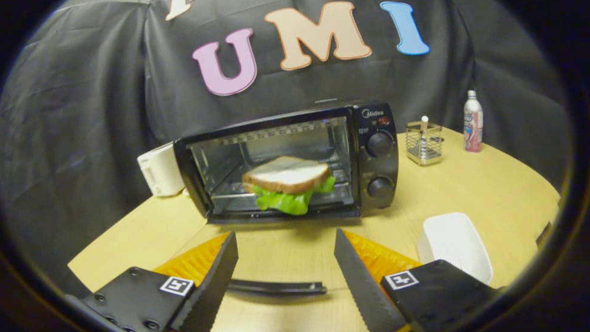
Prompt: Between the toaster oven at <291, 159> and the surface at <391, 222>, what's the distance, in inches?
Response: Roughly 8.4 in.

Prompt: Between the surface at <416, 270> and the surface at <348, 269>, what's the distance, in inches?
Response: Roughly 2.0 in.

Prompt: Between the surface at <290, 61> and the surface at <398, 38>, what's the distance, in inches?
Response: Roughly 17.9 in.

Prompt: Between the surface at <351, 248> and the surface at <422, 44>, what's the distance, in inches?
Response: Roughly 34.8 in.

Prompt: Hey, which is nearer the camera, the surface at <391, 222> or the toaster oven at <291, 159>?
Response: Looks like the surface at <391, 222>.

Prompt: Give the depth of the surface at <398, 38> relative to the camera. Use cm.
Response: Around 52.6 cm.

